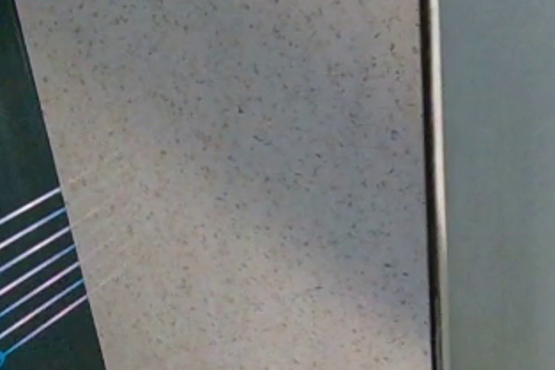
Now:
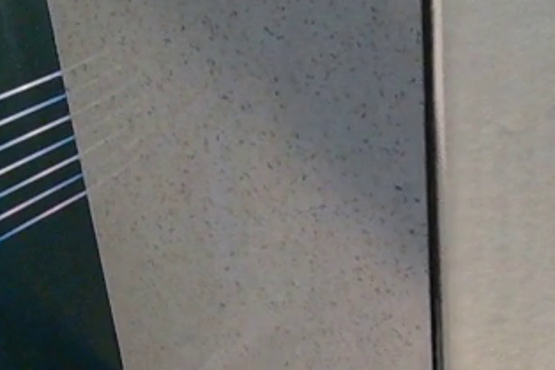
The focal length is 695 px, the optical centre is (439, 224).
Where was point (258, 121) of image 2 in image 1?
[253, 217]
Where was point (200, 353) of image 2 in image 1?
out of view
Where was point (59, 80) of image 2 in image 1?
[59, 196]
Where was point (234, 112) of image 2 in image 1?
[229, 211]
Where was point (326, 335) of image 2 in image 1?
out of view
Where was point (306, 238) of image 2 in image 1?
[305, 317]
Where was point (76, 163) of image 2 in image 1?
[77, 270]
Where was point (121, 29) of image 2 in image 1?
[118, 146]
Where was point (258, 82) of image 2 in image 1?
[251, 183]
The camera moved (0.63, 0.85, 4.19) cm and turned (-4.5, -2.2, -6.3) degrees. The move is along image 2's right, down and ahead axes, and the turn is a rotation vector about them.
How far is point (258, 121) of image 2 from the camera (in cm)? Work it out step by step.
Match in image 1: (253, 217)
Lens distortion: small
Corrected for the turn = (253, 217) rotated by (4.5, 2.2, 6.3) degrees = (285, 144)
Parallax in x = 285 − 258 = 27 px
Pixels from centre = 285 − 439 = -154 px
Depth = (focal length × move right − pixels from centre × move ahead) / parallax = (695 × 0.63 − (-154) × 4.19) / 27 = (437.85 − (-645.26)) / 27 = 1083.11 / 27 = 40.1 cm
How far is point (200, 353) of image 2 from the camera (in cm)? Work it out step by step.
Match in image 1: out of view, so can't triangulate
Estimated depth ≈ 59.4 cm
